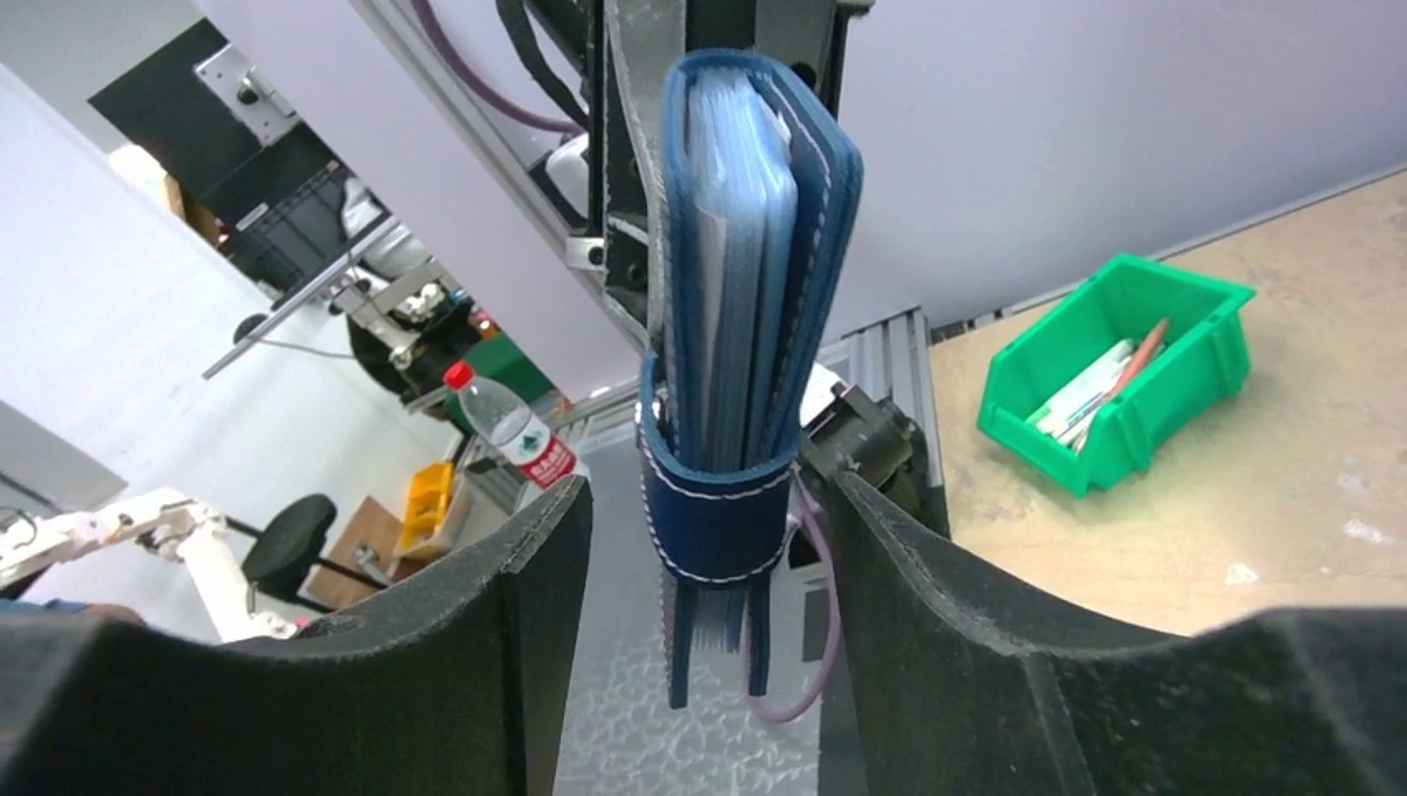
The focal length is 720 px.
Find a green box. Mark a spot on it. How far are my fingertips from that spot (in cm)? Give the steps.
Where the fingertips would meet: at (709, 483), depth ≈ 15.0 cm
Green box: at (1140, 291), depth ≈ 57.7 cm
Forward = object depth − fingertip depth = 57.7 − 15.0 = 42.7 cm
Right of the fingertips ≈ 34.3 cm
Down from the fingertips ≈ -11.1 cm
Distance = √(forward² + right² + down²) = √(42.7² + 34.3² + (-11.1)²) = 55.9 cm
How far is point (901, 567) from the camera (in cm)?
9.2
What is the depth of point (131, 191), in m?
2.536
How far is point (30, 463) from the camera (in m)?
2.089
